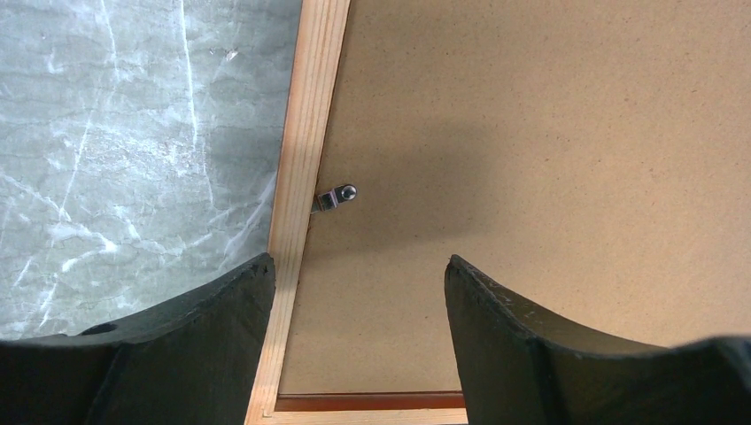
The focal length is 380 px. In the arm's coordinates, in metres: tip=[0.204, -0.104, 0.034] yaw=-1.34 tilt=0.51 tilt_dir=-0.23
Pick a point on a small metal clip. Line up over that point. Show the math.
Small metal clip: at (343, 194)
Where the gripper would land: (348, 232)
Error right in the picture ~ -0.002 m
Error up in the picture ~ 0.019 m
Picture right, in the arm's axes = (cos(yaw), sin(yaw)) = (cos(-1.34), sin(-1.34)) = (0.229, -0.973)
Picture up, in the arm's axes = (-sin(yaw), cos(yaw)) = (0.973, 0.229)
Move = error right * picture right + error up * picture up = -0.002 * (0.229, -0.973) + 0.019 * (0.973, 0.229) = (0.018, 0.006) m
Target = tip + move = (0.204, -0.104) + (0.018, 0.006) = (0.222, -0.098) m
Distance to move = sqrt(0.018**2 + 0.006**2) = 0.019 m
Lined up already (within 0.02 m)? 0.019 < 0.02, so yes
